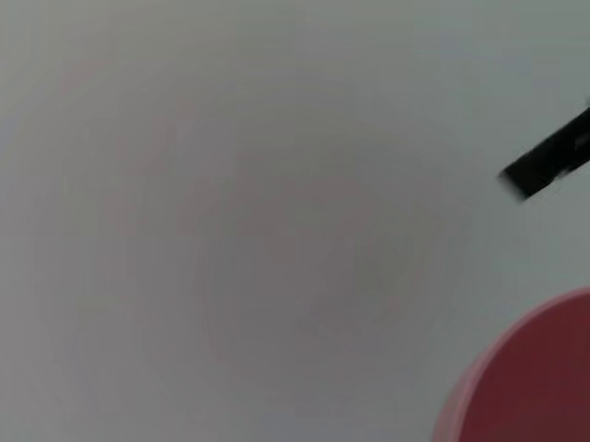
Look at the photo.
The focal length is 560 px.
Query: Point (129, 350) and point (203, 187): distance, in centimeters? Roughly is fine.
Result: 11 cm
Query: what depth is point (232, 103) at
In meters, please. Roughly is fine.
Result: 0.36 m
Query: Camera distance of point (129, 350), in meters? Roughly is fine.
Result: 0.33 m
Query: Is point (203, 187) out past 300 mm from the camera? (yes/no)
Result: yes
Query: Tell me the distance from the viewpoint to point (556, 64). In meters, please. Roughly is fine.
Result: 0.46 m
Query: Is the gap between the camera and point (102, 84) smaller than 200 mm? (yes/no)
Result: no
